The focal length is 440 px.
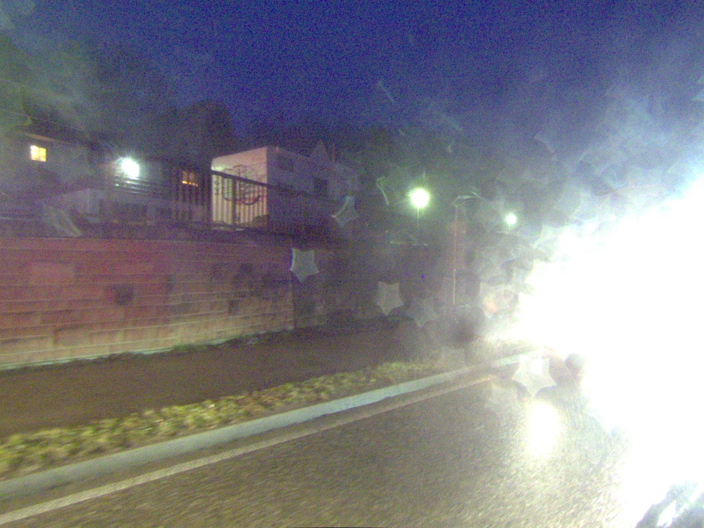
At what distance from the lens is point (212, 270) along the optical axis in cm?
716

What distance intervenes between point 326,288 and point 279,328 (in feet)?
6.11

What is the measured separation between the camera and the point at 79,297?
5.62 meters

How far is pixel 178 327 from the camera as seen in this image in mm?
6488

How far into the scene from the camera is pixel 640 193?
22.6 meters

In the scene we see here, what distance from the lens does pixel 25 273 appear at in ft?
17.2

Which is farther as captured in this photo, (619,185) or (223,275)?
(619,185)

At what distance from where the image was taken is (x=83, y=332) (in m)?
5.64

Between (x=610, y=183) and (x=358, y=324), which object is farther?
(x=610, y=183)

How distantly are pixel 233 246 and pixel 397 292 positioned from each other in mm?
7041

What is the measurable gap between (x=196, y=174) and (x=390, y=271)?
292 inches

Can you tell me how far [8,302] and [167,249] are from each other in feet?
6.52

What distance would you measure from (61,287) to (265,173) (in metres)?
7.14

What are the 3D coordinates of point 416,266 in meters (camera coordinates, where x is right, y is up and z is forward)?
(2.24, -0.08, 15.19)

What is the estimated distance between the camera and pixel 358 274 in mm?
11557

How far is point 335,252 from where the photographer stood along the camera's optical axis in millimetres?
10664

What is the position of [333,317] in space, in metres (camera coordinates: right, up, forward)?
(-0.45, -1.21, 10.28)

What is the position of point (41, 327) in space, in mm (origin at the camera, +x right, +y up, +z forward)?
(-3878, -766, 5345)

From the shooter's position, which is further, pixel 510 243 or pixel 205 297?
pixel 510 243

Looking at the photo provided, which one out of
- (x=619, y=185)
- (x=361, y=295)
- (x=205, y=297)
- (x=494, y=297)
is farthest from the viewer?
(x=619, y=185)

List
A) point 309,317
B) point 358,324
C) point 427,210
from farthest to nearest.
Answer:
point 427,210 > point 358,324 > point 309,317

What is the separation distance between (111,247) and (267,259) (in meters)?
3.04

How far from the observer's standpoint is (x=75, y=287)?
18.4 feet
